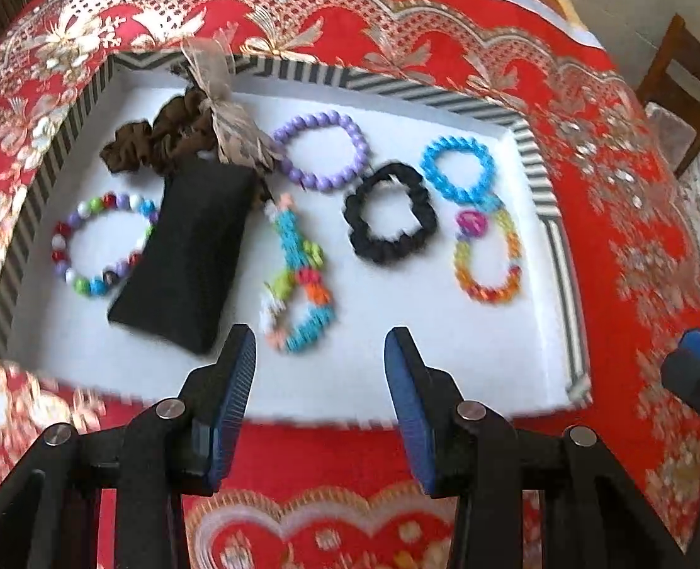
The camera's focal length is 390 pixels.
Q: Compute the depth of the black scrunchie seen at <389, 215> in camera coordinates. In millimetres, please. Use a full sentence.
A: The distance between the lens and the black scrunchie seen at <389, 215> is 247 millimetres.
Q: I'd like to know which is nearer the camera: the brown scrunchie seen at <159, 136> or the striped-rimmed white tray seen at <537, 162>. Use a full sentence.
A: Comparing how far the brown scrunchie seen at <159, 136> and the striped-rimmed white tray seen at <537, 162> are from the camera, the nearer is the brown scrunchie.
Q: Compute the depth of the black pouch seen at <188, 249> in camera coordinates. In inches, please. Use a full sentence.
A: The black pouch seen at <188, 249> is at a depth of 6.7 inches.
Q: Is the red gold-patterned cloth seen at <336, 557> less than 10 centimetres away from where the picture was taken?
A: No.
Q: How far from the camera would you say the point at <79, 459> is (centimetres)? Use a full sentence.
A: In camera coordinates, the point at <79, 459> has a depth of 6.3 centimetres.
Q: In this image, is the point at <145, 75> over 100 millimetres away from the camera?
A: Yes.
